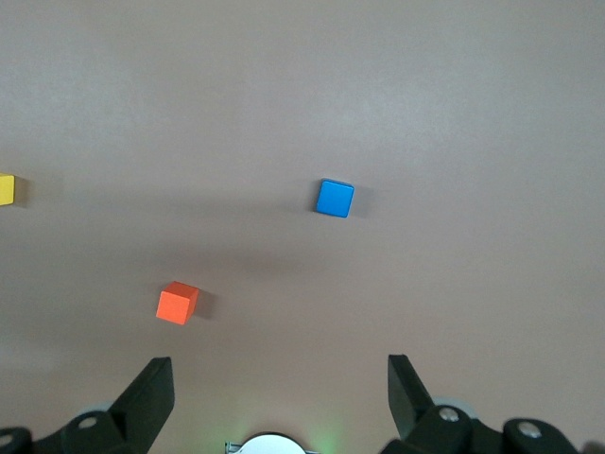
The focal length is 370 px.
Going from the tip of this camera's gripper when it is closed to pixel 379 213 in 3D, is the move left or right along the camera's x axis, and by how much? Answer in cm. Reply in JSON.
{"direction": "right", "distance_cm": 13.5}

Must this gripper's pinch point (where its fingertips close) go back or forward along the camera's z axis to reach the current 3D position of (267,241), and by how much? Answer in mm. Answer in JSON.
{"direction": "forward", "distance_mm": 463}

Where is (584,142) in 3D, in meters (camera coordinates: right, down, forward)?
(0.438, -0.135, 0.567)

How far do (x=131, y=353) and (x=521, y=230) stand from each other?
2.384 ft

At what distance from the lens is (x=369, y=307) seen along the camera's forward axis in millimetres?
641

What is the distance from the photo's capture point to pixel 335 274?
2.075ft

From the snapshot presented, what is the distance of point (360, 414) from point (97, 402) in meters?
0.511

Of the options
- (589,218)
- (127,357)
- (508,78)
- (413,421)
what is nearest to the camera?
(413,421)

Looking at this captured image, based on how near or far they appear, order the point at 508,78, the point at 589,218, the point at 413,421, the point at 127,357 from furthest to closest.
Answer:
the point at 127,357 → the point at 589,218 → the point at 508,78 → the point at 413,421

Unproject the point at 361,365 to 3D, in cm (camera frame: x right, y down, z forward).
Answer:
(10.3, 25.0, 66.5)

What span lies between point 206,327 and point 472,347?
18.83 inches

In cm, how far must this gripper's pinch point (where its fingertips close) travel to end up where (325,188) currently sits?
41.4

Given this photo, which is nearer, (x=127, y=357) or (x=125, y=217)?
(x=125, y=217)

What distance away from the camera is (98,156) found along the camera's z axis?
0.611m

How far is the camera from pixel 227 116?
23.18 inches

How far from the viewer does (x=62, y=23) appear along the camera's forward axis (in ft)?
1.875

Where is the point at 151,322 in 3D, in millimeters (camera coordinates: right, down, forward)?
(-281, 172, 669)

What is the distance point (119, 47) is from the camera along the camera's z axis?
57.5 cm

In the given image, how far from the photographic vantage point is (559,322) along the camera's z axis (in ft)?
2.063

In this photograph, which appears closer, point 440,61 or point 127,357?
point 440,61

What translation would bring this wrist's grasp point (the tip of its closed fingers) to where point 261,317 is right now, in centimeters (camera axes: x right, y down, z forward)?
(-6.7, 9.9, 49.2)

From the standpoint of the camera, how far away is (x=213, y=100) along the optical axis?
0.585 m

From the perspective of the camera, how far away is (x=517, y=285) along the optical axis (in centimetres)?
61.9

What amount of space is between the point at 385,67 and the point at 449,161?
178 millimetres

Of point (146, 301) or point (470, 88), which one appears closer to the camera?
point (470, 88)

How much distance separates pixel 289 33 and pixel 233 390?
0.629m

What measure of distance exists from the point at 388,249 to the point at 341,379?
260 mm
